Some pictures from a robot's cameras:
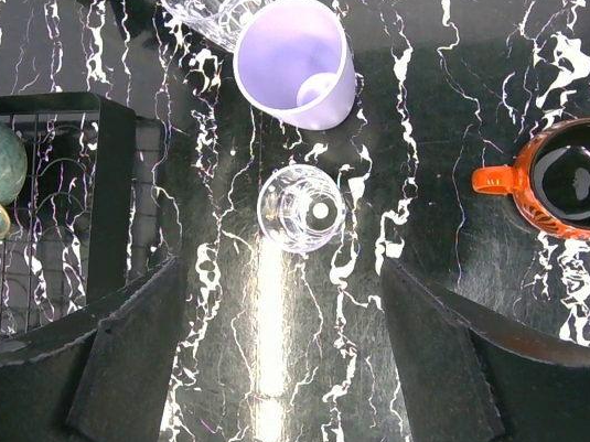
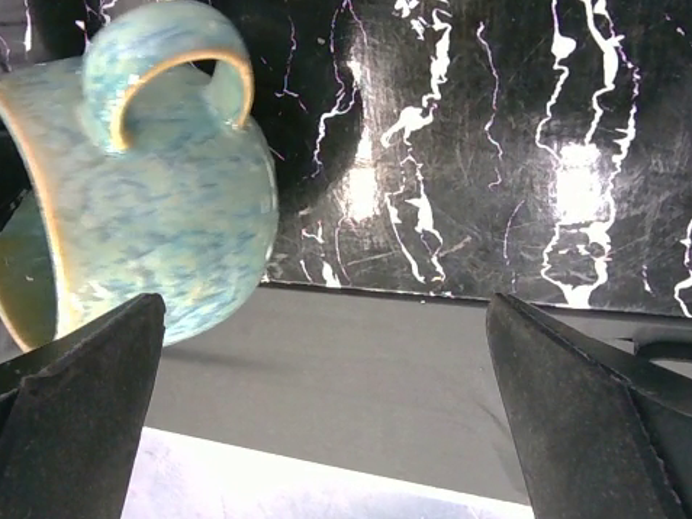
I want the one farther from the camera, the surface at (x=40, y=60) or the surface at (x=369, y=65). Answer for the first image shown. The surface at (x=40, y=60).
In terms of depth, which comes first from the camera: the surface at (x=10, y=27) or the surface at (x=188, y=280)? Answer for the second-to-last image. The surface at (x=188, y=280).
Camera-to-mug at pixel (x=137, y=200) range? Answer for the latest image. 161 mm.
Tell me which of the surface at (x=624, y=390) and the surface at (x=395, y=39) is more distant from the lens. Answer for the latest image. The surface at (x=395, y=39).
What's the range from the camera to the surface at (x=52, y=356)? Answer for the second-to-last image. 68 mm.
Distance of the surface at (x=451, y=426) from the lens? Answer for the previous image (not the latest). 87 mm.
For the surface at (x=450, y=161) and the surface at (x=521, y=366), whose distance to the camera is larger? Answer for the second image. The surface at (x=450, y=161).
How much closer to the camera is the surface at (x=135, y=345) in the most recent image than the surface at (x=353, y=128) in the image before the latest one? 245 mm.
